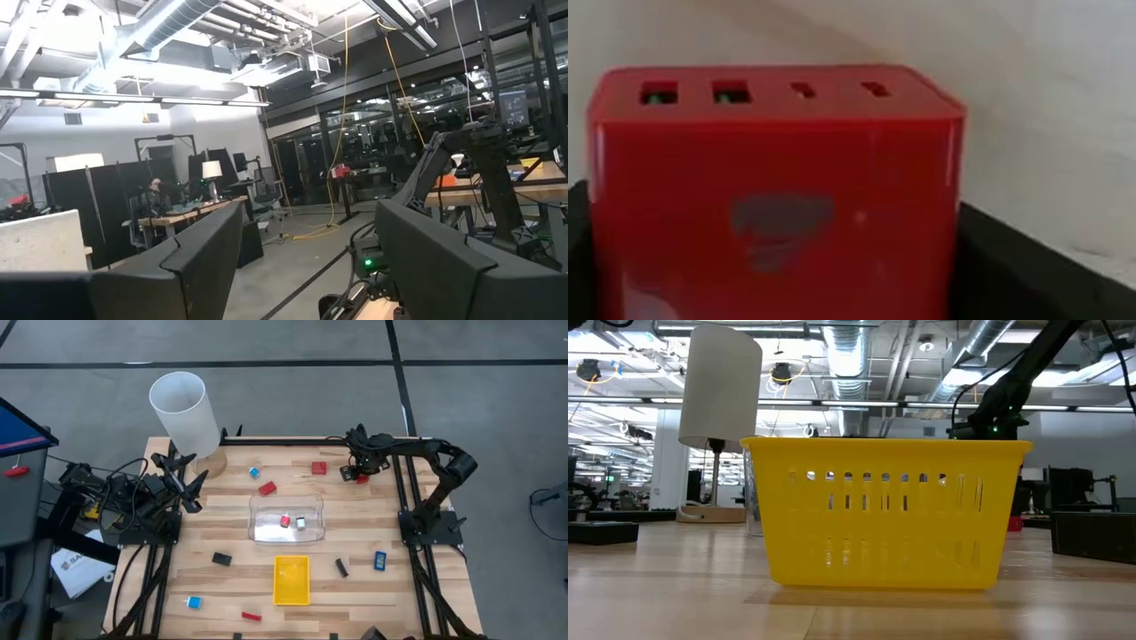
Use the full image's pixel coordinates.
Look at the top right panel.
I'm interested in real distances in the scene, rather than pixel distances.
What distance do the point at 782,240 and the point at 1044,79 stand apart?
2.07 inches

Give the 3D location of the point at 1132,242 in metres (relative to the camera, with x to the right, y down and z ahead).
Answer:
(0.045, 0.013, 0.129)

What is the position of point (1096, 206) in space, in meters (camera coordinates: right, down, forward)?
(0.038, 0.007, 0.125)

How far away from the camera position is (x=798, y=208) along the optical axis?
0.273ft

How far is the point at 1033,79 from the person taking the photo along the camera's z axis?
114 mm

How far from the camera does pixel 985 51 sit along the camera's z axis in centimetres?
11.1

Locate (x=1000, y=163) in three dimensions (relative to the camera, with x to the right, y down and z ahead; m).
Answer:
(0.022, 0.000, 0.118)

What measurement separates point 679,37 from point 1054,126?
6.0 centimetres

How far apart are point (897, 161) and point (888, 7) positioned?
31 millimetres

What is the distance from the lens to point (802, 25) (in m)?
0.102

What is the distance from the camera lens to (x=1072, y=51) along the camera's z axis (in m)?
0.114

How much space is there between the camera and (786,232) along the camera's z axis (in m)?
0.084

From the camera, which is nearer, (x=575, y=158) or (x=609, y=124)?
(x=609, y=124)

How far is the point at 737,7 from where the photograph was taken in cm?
9.9

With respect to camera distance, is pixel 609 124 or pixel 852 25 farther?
pixel 852 25

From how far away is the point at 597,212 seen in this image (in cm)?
7.9

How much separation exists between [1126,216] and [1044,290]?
2.15 inches

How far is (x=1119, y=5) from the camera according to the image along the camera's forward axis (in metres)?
0.113

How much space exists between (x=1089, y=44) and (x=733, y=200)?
0.063 m
